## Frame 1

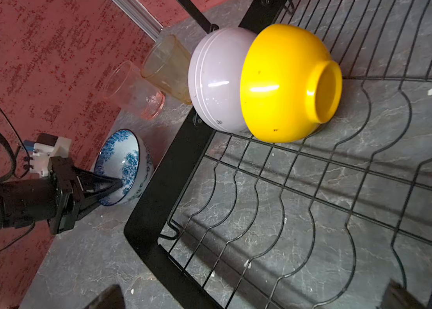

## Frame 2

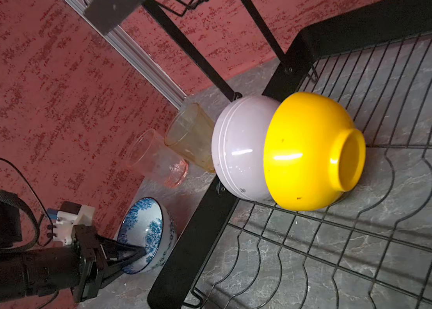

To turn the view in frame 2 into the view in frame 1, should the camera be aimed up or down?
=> Down
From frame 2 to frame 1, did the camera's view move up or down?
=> Down
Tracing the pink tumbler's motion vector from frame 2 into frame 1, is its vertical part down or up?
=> Up
